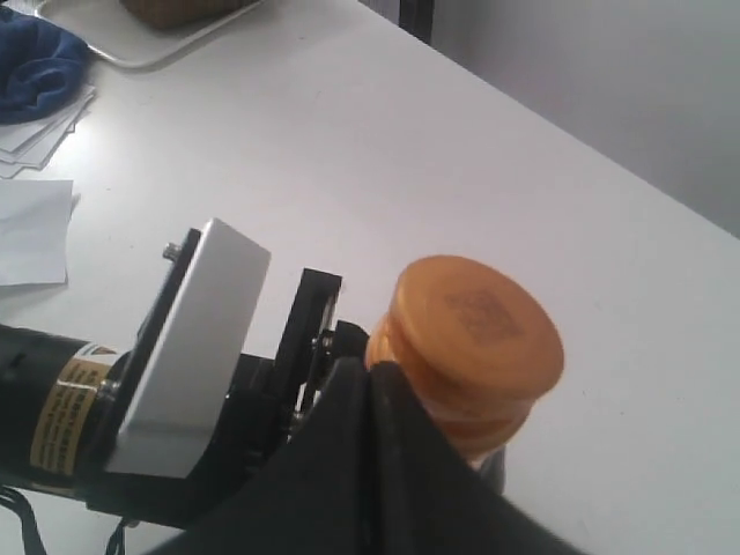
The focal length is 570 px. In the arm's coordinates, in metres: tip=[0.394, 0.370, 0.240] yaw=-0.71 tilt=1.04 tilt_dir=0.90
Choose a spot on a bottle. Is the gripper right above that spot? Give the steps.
Bottle: pixel (487, 392)
Going straight down, the gripper lands: below the picture
Error right in the picture ≈ 0.025 m
Error up in the picture ≈ -0.001 m
Picture right, in the arm's axes = (cos(yaw), sin(yaw)) = (cos(-0.71), sin(-0.71)) = (0.758, -0.652)
Picture up, in the arm's axes = (-sin(yaw), cos(yaw)) = (0.652, 0.758)
Move = error right * picture right + error up * picture up = 0.025 * (0.758, -0.652) + (-0.001) * (0.652, 0.758) = (0.018, -0.017) m
Goal = tip + move = (0.394, 0.370) + (0.018, -0.017) = (0.412, 0.353) m
Distance to move = sqrt(0.018^2 + (-0.017)^2) = 0.025 m
Lined up (within 0.02 m)? 0.025 >= 0.02, so no
